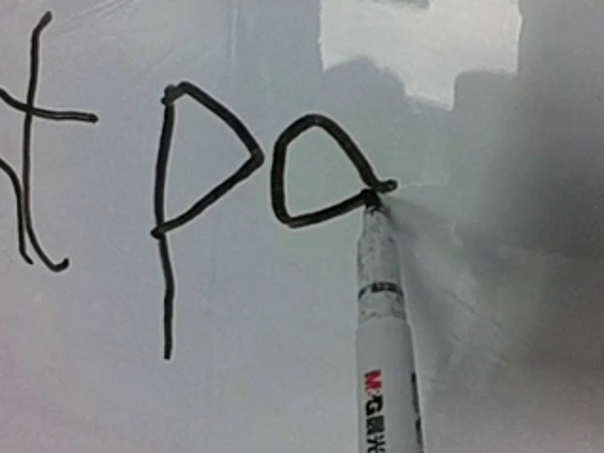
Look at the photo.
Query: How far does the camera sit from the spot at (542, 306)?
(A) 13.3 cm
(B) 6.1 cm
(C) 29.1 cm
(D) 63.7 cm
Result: A
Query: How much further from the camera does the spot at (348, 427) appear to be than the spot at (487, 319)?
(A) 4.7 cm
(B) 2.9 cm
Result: B
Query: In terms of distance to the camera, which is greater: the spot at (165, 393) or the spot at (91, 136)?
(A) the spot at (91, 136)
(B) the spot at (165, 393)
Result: B
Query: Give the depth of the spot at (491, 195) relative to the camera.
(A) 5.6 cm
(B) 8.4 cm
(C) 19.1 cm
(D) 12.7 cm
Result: D
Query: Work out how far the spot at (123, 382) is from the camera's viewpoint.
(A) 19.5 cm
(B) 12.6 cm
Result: A
